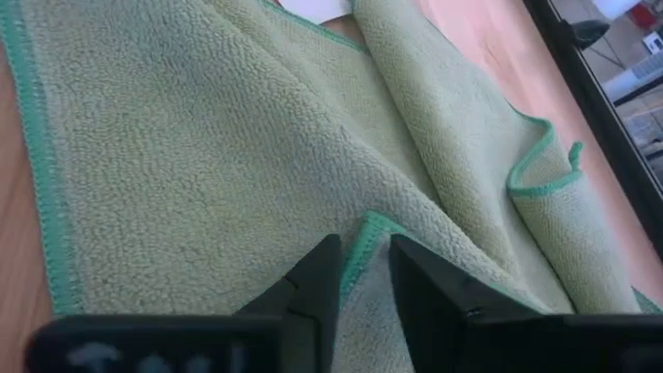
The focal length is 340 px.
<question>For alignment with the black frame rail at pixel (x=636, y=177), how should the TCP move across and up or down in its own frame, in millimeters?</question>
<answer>251mm right and 36mm down.</answer>
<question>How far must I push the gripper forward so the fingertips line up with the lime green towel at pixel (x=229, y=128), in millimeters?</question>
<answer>Around 19mm.</answer>
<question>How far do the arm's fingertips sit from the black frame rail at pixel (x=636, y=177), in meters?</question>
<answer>Around 0.310m.</answer>
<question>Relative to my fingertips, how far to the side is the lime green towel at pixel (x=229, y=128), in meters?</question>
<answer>0.046m left.</answer>
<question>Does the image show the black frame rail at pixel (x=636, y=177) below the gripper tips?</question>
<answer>No.</answer>
